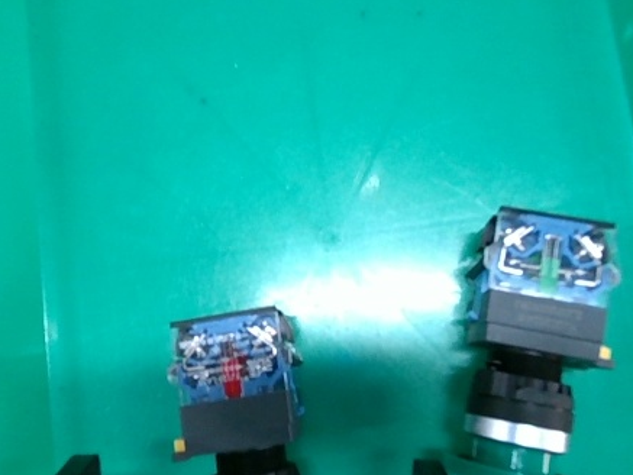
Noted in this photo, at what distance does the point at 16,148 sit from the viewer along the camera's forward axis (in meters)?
0.201

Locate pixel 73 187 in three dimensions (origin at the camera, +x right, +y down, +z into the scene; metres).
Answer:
(-0.090, -0.018, 0.204)

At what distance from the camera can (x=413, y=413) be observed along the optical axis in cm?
18.0

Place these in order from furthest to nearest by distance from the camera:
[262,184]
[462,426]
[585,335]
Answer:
[262,184] > [462,426] > [585,335]

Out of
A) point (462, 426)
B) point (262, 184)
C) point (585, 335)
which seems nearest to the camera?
point (585, 335)

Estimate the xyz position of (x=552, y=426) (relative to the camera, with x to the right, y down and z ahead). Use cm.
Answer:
(6.4, 5.2, 15.1)

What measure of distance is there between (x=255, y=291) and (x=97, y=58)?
108 mm

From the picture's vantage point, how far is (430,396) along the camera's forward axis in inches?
7.12

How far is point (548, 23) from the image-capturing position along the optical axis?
201 mm

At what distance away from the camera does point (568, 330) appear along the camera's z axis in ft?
0.507

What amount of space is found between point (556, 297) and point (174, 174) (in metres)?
0.133

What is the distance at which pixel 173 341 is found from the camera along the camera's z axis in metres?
0.165

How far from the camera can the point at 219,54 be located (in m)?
0.209

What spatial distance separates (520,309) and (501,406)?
0.090 feet

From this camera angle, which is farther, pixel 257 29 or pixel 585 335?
pixel 257 29

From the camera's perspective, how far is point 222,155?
0.663 ft

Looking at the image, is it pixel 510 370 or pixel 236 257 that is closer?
pixel 510 370

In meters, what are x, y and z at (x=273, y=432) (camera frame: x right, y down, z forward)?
(-0.012, 0.055, 0.154)

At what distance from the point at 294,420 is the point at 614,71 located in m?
0.158

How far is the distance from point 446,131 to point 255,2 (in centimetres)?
8.6

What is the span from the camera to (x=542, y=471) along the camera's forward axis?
0.152m

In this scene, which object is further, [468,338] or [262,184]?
[262,184]
